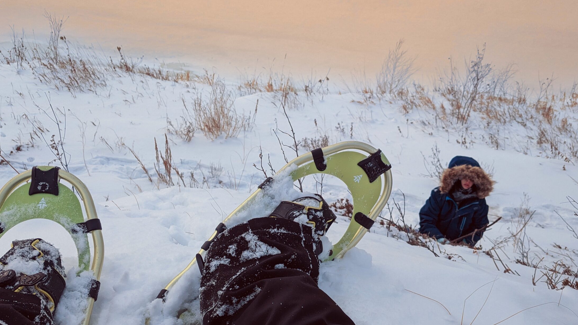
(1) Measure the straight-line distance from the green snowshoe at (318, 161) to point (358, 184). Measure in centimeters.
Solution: It's about 9.6 centimeters.
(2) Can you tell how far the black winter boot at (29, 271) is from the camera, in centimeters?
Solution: The camera is 56.0 centimeters from the black winter boot at (29, 271).
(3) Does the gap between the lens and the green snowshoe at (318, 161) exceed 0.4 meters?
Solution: yes
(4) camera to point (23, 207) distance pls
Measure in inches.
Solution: Roughly 26.7 inches from the viewpoint.
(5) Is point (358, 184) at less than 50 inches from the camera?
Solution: yes
